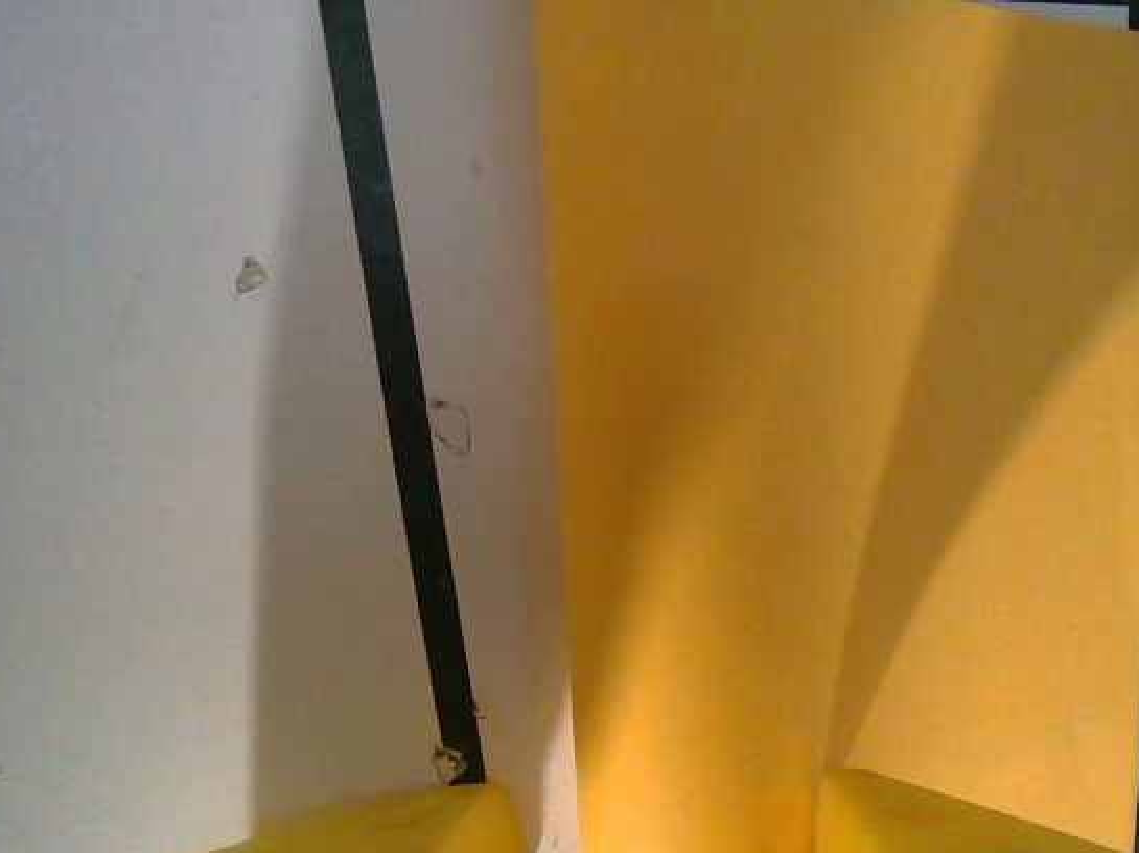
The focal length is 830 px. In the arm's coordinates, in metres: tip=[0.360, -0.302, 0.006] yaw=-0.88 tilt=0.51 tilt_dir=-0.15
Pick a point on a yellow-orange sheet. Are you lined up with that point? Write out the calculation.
Yellow-orange sheet: at (864, 235)
Spot straight below the gripper: (644, 798)
Gap right in the image ~ 0.027 m
Gap up in the image ~ 0.064 m
Image right, in the arm's axes = (cos(yaw), sin(yaw)) = (cos(-0.88), sin(-0.88)) = (0.637, -0.771)
Image up, in the arm's axes = (-sin(yaw), cos(yaw)) = (0.771, 0.637)
Move = gap right * image right + gap up * image up = 0.027 * (0.637, -0.771) + 0.064 * (0.771, 0.637) = (0.067, 0.020) m
New position = tip + move = (0.360, -0.302) + (0.067, 0.020) = (0.427, -0.282) m
Distance to move = sqrt(0.067**2 + 0.020**2) = 0.070 m
Lined up (within 0.02 m)? 0.070 >= 0.02, so no
